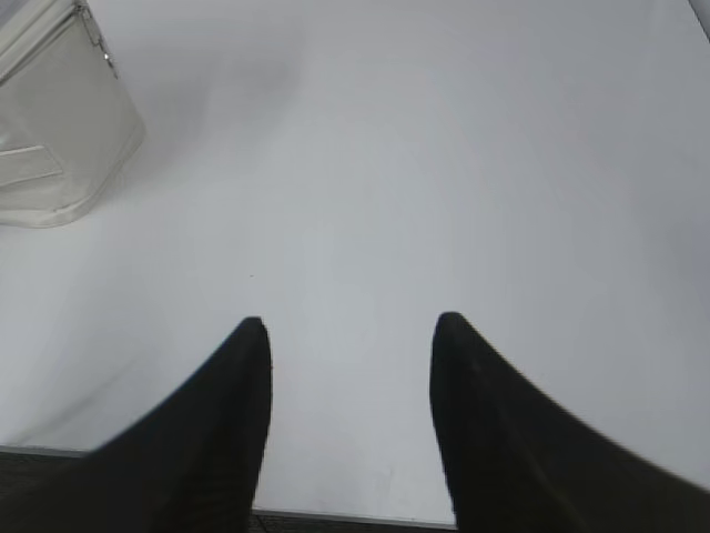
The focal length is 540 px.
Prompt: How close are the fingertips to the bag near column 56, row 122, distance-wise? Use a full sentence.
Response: Measured from the fingertips, the bag near column 56, row 122 is 367 mm away.

